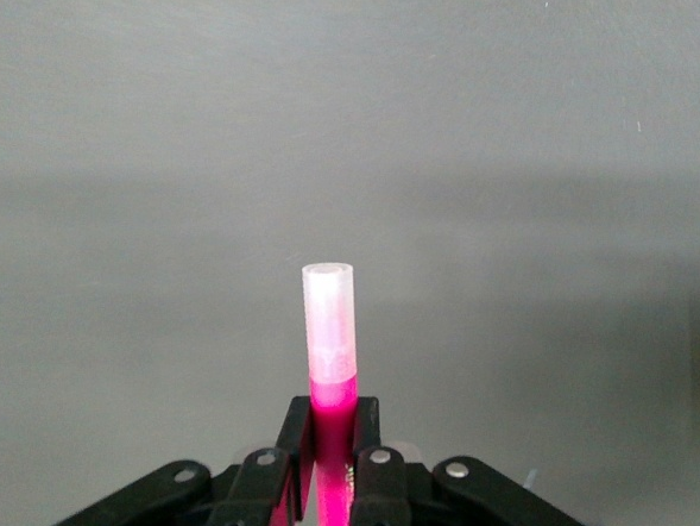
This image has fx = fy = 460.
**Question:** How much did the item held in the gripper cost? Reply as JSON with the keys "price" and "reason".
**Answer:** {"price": null, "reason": "The photo can't show what it cost."}

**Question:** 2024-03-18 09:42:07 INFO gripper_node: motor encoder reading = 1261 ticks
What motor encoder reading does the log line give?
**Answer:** 1261 ticks

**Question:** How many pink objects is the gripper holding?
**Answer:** The gripper is holding one pink object.

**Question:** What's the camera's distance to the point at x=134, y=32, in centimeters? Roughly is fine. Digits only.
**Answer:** 28

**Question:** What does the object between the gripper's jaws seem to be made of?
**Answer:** It seems to be made of plastic.

